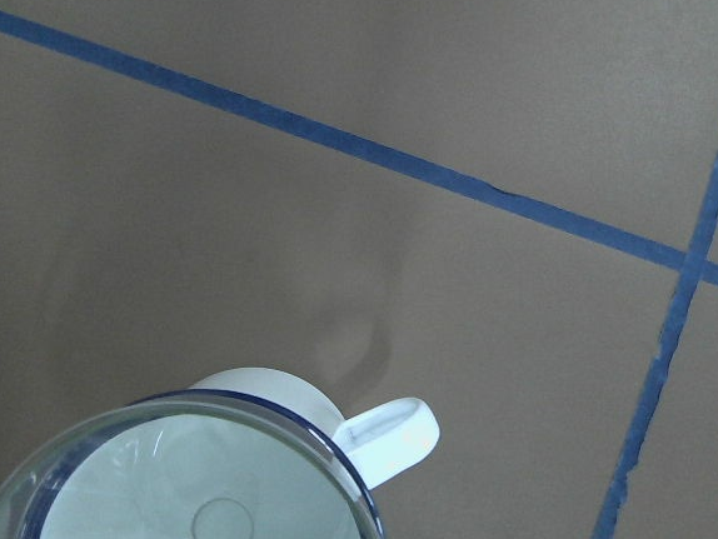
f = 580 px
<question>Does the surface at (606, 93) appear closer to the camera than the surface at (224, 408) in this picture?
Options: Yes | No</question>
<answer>No</answer>
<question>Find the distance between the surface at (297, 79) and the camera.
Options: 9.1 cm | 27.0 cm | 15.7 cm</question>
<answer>27.0 cm</answer>
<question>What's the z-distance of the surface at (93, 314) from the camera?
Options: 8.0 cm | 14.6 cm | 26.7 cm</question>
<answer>26.7 cm</answer>
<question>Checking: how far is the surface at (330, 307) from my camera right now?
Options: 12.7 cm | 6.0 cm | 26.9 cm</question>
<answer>26.9 cm</answer>
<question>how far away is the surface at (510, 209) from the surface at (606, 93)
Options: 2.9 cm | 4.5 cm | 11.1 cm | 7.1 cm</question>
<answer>7.1 cm</answer>
